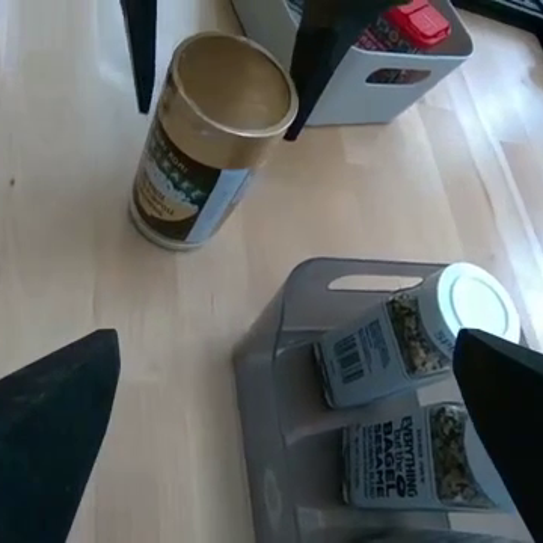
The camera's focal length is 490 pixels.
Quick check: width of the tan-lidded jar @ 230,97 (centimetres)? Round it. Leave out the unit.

5

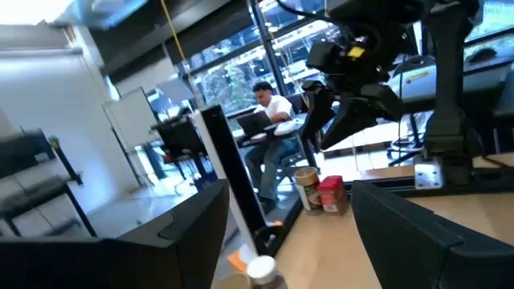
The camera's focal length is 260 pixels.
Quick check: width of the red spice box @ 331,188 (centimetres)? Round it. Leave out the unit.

6

